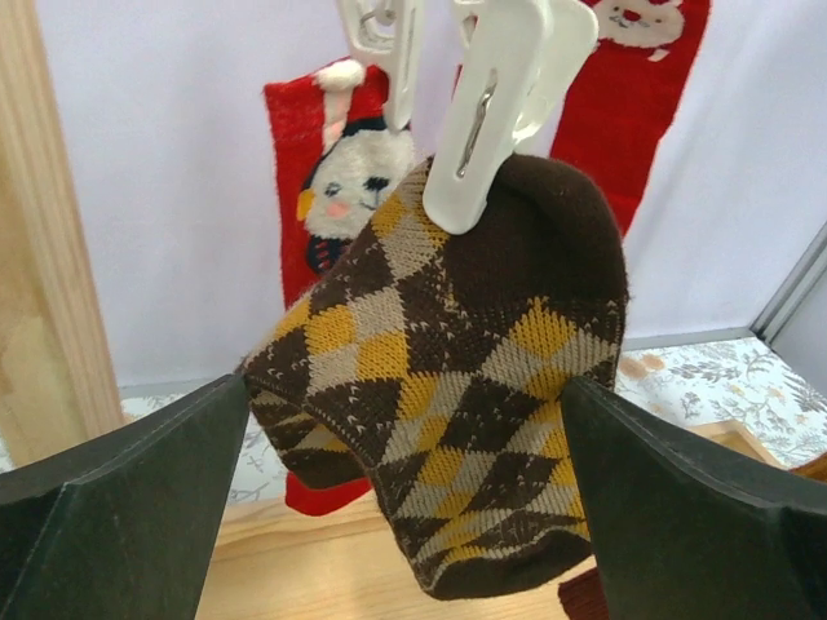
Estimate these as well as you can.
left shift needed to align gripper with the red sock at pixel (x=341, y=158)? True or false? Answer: true
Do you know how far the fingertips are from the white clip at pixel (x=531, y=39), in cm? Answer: approx 8.7 centimetres
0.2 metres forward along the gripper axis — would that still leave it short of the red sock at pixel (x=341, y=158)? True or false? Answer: false
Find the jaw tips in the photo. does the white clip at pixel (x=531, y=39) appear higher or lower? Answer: higher
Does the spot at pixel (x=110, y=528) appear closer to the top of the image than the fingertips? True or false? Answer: false
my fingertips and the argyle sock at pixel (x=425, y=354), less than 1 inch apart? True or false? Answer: true
